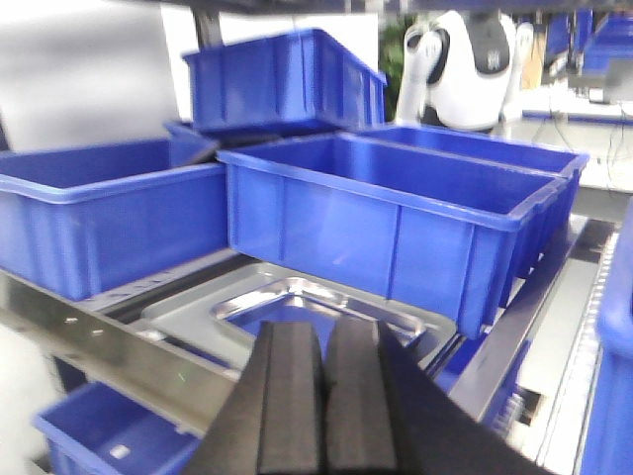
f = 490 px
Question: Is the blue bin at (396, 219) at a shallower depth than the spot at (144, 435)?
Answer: yes

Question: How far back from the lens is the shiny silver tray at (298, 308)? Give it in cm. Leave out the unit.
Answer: 69.3

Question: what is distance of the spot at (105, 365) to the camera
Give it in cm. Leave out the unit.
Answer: 62.5

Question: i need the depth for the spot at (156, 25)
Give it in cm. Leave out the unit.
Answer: 130.3

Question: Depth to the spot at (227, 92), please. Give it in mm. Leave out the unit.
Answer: 1061

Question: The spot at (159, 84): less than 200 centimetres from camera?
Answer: yes

